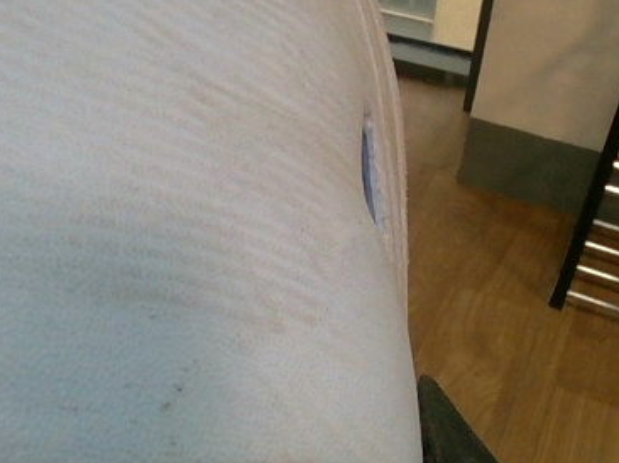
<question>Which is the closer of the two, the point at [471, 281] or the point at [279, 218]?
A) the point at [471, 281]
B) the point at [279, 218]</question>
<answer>B</answer>
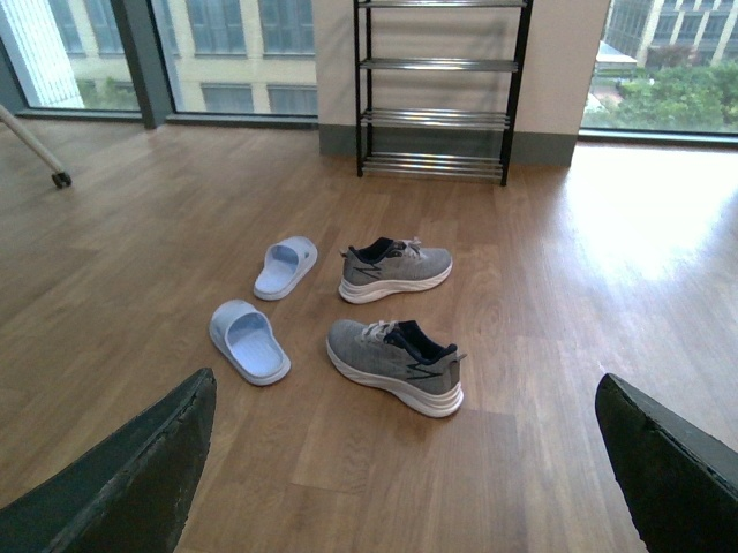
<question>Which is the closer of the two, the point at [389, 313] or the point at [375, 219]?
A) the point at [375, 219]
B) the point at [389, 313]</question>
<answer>B</answer>
